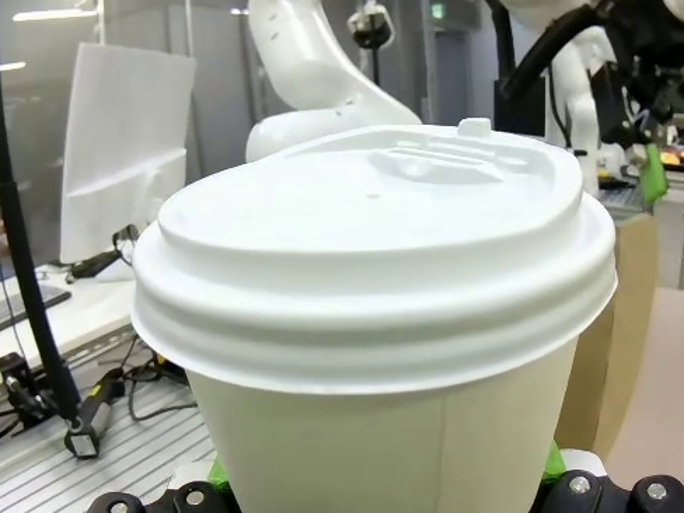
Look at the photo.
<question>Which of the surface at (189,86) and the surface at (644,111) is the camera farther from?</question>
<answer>The surface at (189,86).</answer>
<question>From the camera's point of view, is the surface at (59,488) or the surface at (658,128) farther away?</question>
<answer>The surface at (59,488).</answer>
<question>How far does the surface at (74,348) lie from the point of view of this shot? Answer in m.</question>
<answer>Roughly 0.737 metres.</answer>
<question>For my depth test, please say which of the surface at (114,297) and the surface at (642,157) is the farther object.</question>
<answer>The surface at (114,297).</answer>
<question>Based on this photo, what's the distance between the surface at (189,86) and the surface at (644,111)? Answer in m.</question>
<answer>Roughly 1.150 metres.</answer>
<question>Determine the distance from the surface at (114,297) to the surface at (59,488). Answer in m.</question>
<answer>Roughly 0.424 metres.</answer>
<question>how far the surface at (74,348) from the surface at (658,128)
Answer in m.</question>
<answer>Roughly 0.823 metres.</answer>
